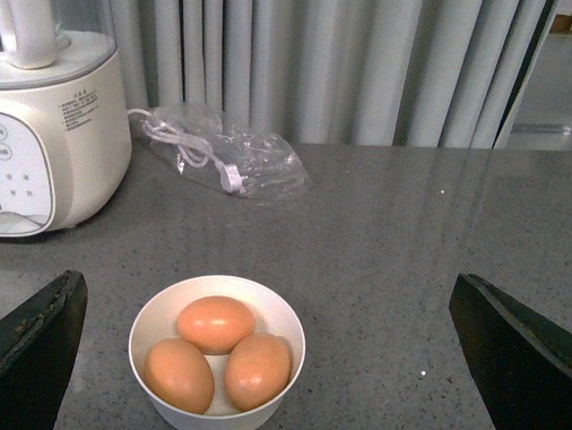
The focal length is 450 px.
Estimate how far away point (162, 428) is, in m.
0.295
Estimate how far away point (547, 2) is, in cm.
55.9
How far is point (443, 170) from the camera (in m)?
0.609
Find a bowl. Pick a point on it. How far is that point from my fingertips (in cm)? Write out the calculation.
Where the fingertips would meet: at (259, 285), depth ≈ 10.0 cm
Bowl: at (154, 325), depth ≈ 32.5 cm
Ahead = object depth - fingertip depth = 32.5 - 10.0 = 22.5 cm
Right of the fingertips ≈ -5.9 cm
Down from the fingertips ≈ 7.9 cm
Distance = sqrt(ahead^2 + right^2 + down^2) = sqrt(22.5^2 + (-5.9)^2 + 7.9^2) = 24.6 cm
